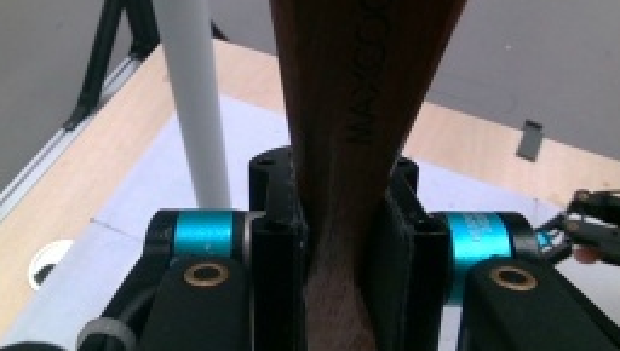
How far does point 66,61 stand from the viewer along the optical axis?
151.6 cm

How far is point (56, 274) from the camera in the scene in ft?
1.475

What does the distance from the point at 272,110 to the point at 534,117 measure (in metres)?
1.137

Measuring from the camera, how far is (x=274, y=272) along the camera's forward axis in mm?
80

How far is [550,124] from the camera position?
4.873 ft

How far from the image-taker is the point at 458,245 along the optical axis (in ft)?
0.268

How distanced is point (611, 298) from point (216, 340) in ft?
1.648

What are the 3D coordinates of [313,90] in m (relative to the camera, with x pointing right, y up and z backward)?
(0.000, 0.011, -0.068)

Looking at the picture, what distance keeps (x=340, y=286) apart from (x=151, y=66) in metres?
0.597

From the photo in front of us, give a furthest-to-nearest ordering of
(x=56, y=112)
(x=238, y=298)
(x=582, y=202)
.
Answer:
1. (x=56, y=112)
2. (x=582, y=202)
3. (x=238, y=298)

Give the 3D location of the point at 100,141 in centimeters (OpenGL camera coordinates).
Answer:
(-23.1, 3.8, -56.6)

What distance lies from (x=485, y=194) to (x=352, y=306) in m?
0.454

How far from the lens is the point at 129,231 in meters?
0.481

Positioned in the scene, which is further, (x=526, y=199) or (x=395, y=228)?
(x=526, y=199)

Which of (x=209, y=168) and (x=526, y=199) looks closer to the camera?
(x=209, y=168)

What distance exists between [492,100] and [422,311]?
60.93 inches

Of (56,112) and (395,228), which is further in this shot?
(56,112)

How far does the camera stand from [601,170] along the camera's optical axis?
1.907 feet

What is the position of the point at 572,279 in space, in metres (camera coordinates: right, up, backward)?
(0.232, -0.092, -0.480)

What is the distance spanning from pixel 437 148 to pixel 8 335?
44.9cm

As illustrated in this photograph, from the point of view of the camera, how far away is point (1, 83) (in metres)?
1.446

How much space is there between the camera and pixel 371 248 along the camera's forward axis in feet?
0.312

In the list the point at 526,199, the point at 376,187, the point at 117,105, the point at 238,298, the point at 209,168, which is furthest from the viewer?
the point at 117,105
